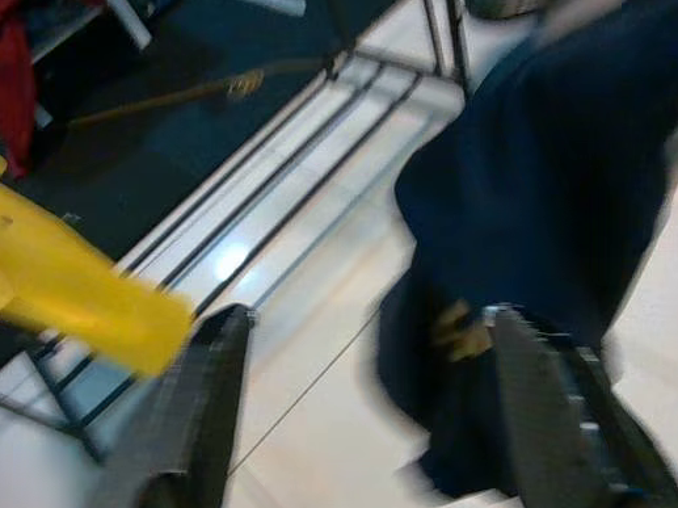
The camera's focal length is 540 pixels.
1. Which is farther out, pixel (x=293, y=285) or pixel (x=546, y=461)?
pixel (x=293, y=285)
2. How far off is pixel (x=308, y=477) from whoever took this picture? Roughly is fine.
83 cm
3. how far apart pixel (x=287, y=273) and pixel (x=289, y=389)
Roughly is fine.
24 cm
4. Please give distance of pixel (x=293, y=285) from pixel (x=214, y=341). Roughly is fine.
95 cm
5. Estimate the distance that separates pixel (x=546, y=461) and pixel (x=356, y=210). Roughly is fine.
102 cm
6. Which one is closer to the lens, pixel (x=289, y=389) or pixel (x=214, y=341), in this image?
pixel (x=214, y=341)
